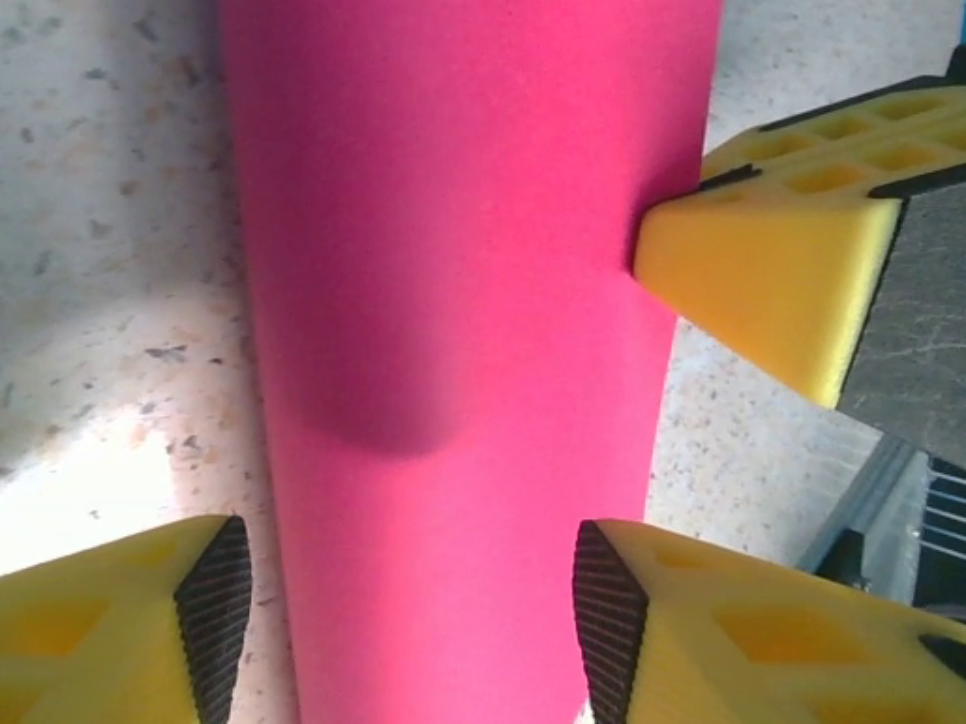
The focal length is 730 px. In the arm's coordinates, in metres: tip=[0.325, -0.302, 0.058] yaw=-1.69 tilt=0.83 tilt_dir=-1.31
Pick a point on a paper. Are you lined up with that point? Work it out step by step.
Paper: pixel (458, 211)
Spot straight below the gripper: (220, 445)
Gap right in the picture ≈ 0.020 m
Gap up in the picture ≈ 0.042 m
Picture right, in the arm's axes = (cos(yaw), sin(yaw)) = (cos(-1.69), sin(-1.69)) = (-0.119, -0.993)
Picture up, in the arm's axes = (-sin(yaw), cos(yaw)) = (0.993, -0.119)
Move = gap right × picture right + gap up × picture up = 0.020 × (-0.119, -0.993) + 0.042 × (0.993, -0.119) = (0.039, -0.025) m
Target = tip + move = (0.325, -0.302) + (0.039, -0.025) = (0.364, -0.327) m
Distance to move = √(0.039² + (-0.025)²) = 0.046 m
Lined up (within 0.02 m)? 0.046 ≥ 0.02, so no
